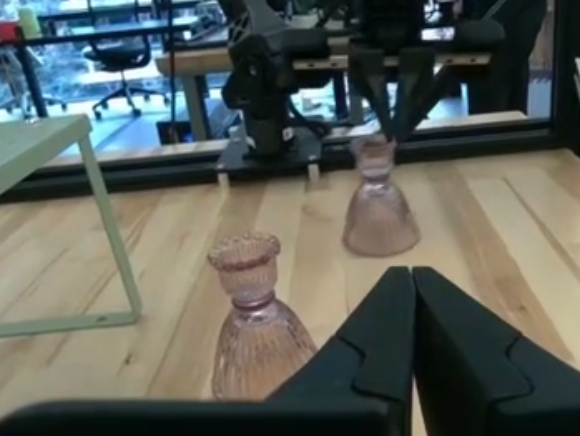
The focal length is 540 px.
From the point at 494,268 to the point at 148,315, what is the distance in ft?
0.893

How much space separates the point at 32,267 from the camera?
0.544 metres

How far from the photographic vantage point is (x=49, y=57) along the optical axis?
164.82 inches

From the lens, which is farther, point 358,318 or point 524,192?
point 524,192

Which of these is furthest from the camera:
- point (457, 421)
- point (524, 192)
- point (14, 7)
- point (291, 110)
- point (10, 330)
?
point (14, 7)

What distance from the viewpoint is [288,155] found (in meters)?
0.666

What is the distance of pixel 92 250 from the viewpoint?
0.559 meters

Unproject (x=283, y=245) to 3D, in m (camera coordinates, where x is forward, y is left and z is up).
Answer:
(0.506, 0.004, -0.025)

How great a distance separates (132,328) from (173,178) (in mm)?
307

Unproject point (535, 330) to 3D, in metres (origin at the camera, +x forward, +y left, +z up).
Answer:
(0.337, -0.162, -0.074)

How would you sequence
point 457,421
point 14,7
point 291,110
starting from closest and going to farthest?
point 457,421 < point 291,110 < point 14,7

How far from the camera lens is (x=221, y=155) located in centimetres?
70.2

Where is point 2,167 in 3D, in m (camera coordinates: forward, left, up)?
(0.287, 0.141, 0.026)

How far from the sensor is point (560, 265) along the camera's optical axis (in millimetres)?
400

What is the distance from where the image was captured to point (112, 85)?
427.2cm

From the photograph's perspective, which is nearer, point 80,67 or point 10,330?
point 10,330

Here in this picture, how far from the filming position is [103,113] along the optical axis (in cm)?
443.4

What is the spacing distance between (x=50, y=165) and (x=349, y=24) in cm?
50.5

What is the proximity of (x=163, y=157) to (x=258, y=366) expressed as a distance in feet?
1.582

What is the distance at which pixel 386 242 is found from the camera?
46.0cm

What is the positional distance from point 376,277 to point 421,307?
0.350 metres

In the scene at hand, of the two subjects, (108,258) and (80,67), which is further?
(80,67)

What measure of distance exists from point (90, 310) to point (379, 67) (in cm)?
31.1
